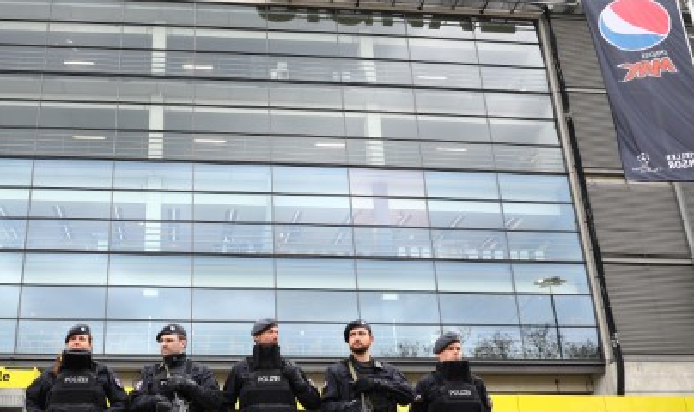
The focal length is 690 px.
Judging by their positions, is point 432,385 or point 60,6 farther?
point 60,6

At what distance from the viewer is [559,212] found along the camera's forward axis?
2015cm

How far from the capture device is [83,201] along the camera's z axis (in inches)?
676

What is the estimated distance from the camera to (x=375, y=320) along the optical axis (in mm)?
17295

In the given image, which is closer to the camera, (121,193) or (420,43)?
(121,193)

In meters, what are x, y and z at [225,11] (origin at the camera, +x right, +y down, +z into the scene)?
(-3.80, -5.96, 21.46)

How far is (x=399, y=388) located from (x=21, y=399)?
11.1 m

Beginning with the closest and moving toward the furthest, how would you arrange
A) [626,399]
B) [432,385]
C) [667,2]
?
1. [432,385]
2. [667,2]
3. [626,399]

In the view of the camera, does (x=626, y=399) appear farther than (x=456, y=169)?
No

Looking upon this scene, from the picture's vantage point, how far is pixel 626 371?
18082 millimetres

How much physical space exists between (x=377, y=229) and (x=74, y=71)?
9671 mm

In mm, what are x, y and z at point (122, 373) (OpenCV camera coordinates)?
(-5410, 4034, 15746)

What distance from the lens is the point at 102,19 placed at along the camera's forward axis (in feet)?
66.9

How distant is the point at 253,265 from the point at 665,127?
947cm

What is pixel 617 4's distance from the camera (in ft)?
42.0

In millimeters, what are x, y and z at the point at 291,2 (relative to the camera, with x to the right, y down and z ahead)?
(-1833, -6233, 21905)

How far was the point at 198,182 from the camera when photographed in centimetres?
1823

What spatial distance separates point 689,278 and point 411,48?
10.1 metres

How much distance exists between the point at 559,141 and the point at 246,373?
59.0ft

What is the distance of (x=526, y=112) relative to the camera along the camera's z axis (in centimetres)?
2172

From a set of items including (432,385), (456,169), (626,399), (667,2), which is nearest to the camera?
(432,385)

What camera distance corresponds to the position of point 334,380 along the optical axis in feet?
17.3

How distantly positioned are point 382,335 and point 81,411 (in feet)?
42.5
